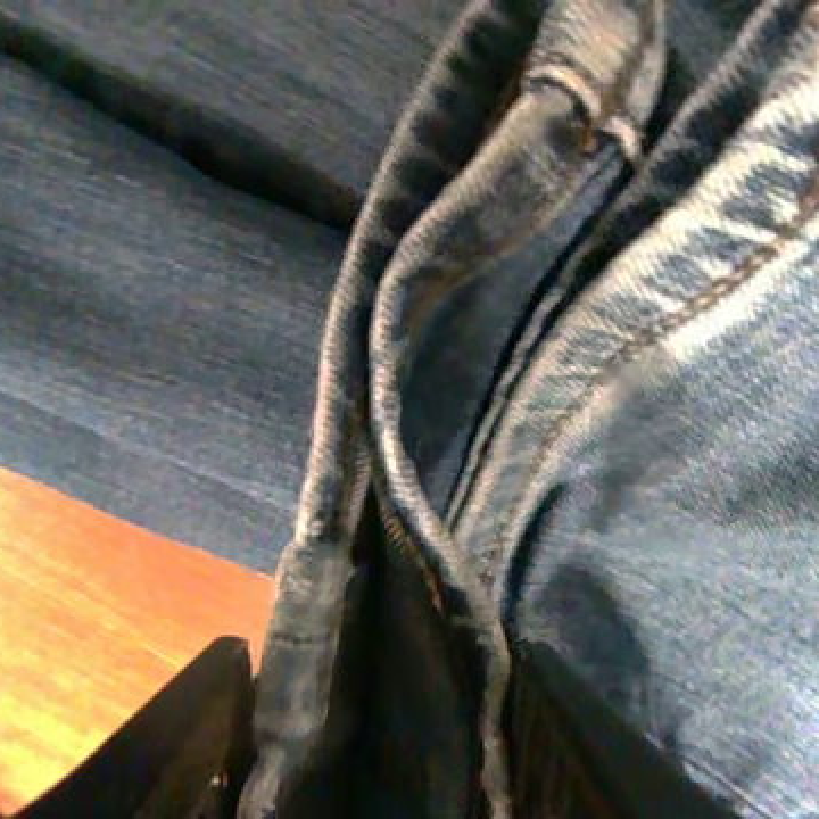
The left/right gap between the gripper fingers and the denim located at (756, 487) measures 3 inches right.
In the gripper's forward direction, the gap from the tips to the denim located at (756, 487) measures 3 inches.
